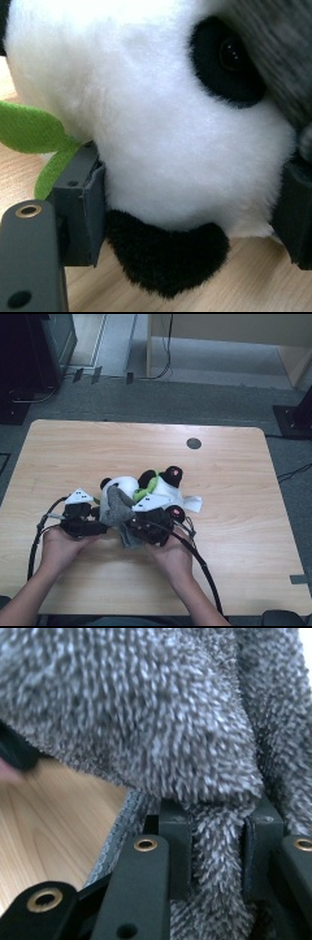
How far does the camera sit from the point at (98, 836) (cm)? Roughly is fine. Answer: The point at (98, 836) has a depth from the camera of 19 centimeters.
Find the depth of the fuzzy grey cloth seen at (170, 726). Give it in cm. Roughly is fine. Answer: Looking through the camera, the fuzzy grey cloth seen at (170, 726) is about 7 centimeters away.
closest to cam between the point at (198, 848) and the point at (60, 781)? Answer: In the comparison between the point at (198, 848) and the point at (60, 781), the closer to the camera is the point at (198, 848).
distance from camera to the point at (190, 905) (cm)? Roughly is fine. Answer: Measured from the camera, the point at (190, 905) is 8 centimeters away.
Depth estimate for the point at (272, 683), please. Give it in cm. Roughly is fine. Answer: The depth of the point at (272, 683) is 9 centimeters.
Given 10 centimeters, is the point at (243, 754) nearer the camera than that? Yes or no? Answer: yes
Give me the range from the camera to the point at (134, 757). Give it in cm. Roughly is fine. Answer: The point at (134, 757) lies at roughly 8 centimeters from the camera.
